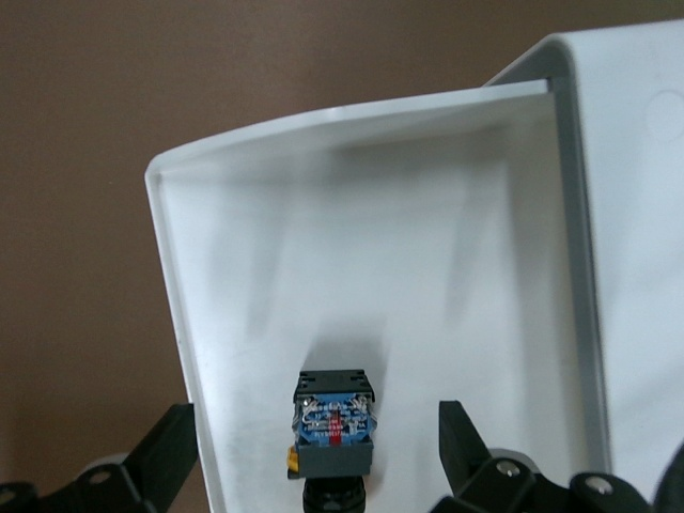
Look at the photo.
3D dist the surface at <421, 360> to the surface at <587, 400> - 8.2 centimeters
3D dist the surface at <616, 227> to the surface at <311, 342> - 15.1 centimeters
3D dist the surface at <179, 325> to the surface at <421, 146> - 14.6 centimeters
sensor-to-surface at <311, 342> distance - 22.6 centimeters
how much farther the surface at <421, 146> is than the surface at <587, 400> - 3.4 centimeters
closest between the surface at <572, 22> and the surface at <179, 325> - the surface at <179, 325>
